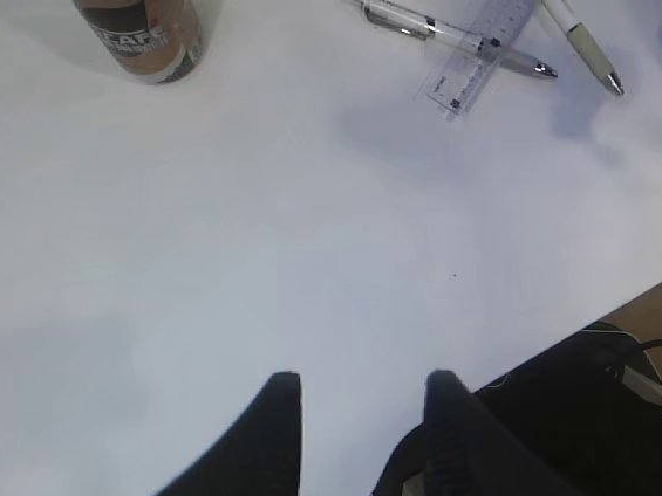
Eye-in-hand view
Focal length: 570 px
The ruler is positioned to the gripper's right.
The ruler lies at roughly 0.386 m from the camera.
To bring the jaws onto the ruler vertically in the wrist view, the gripper should travel 0.043 m up.
